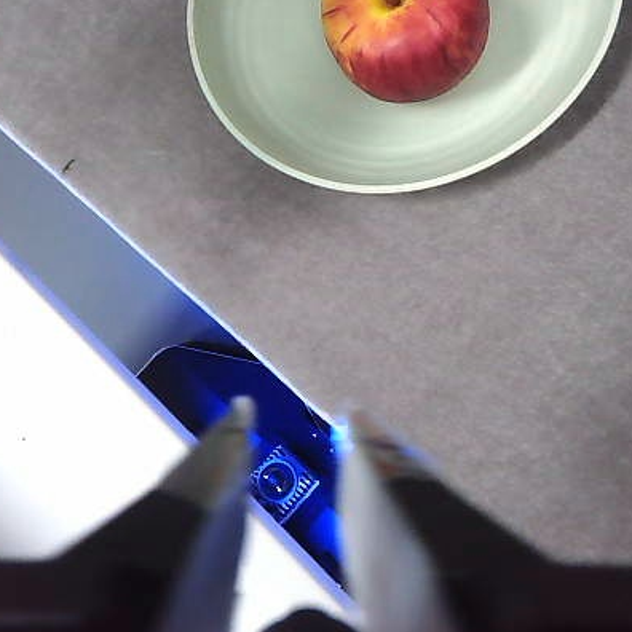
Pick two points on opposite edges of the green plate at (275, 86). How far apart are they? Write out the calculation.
Physical size ~ 19.1 cm
Edges: (190, 48), (605, 48)
Apparent size = 605 - 190 = 415 px
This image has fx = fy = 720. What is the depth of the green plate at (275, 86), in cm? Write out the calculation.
Depth = focal length * physical size / apparent size = 720 * 19.1 / 415 = 33.1 cm
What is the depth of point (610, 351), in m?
0.301
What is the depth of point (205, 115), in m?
0.373
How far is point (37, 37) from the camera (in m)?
0.409
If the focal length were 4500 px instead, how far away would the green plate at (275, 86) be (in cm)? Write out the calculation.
Depth = focal length * physical size / apparent size = 4500 * 19.1 / 415 = 207.1 cm
